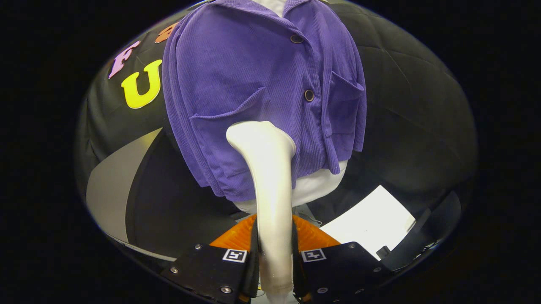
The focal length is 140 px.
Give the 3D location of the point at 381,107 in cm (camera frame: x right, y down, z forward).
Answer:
(50.7, -27.2, 46.5)

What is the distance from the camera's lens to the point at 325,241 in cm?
8.1

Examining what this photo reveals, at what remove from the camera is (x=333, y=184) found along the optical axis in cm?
36.4

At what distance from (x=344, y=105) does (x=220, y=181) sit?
0.959 feet

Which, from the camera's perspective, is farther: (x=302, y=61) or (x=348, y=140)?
(x=348, y=140)

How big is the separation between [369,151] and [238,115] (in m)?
0.714

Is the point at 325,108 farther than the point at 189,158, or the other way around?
the point at 189,158

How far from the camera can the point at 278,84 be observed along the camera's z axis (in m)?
0.185

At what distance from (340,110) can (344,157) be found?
14.8 centimetres

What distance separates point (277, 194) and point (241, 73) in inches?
7.41

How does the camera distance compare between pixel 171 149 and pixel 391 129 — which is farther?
pixel 391 129

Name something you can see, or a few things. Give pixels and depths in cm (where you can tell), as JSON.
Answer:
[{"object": "grey panel", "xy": [112, 190]}, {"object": "white sheet", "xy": [372, 221], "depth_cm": 43.9}, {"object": "garment steamer", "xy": [270, 190], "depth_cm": 12.2}, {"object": "purple corduroy shirt", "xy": [236, 80], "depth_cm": 16.5}, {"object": "white mannequin torso", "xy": [313, 187], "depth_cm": 33.4}]

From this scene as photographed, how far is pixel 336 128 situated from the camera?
0.864 feet

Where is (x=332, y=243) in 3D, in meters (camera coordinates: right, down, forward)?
(0.043, 0.073, 0.076)

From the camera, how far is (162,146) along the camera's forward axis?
0.757ft

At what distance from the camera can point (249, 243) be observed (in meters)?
0.084

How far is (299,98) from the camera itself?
0.637 feet

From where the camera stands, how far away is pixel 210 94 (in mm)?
165
